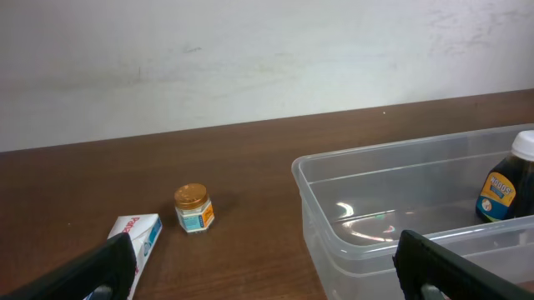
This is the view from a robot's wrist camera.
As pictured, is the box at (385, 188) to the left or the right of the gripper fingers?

Right.

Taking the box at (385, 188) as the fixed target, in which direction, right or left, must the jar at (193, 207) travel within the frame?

Right.

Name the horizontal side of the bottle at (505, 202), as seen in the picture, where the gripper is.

Left.

